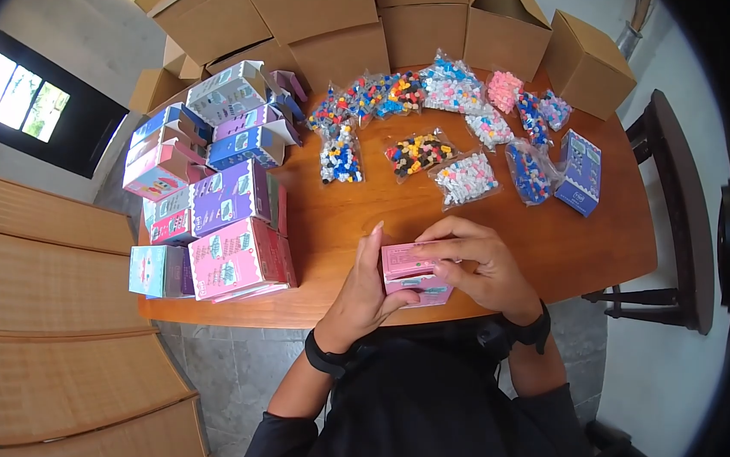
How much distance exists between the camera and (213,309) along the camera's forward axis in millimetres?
411

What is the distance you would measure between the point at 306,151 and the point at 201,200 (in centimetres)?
20.2

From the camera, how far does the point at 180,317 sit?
16.40 inches

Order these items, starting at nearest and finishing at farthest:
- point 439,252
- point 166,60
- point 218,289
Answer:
point 439,252
point 218,289
point 166,60

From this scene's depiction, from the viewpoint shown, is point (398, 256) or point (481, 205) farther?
point (481, 205)

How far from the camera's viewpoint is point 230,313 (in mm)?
404

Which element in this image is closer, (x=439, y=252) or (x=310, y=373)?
(x=439, y=252)

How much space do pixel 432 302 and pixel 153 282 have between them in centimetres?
41.4

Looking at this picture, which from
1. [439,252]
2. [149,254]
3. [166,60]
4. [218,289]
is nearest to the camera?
[439,252]

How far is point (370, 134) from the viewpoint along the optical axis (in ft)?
1.404

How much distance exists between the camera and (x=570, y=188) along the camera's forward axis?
13.01 inches

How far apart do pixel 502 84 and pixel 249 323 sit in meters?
0.625

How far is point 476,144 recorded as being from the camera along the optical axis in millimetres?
390

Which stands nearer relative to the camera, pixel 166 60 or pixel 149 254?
pixel 149 254

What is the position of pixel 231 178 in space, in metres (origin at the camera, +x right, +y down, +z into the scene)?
(-0.175, -0.069, 0.314)

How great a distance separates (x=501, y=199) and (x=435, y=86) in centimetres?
20.6

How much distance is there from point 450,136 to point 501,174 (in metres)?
0.103

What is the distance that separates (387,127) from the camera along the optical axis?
1.410 feet

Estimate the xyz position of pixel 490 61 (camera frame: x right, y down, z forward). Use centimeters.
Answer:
(24.5, -31.4, 38.6)

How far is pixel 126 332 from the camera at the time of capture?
0.939 metres

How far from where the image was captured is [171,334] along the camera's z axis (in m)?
1.246

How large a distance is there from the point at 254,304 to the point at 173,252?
0.162m

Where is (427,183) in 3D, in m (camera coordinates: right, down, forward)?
(0.095, -0.068, 0.393)
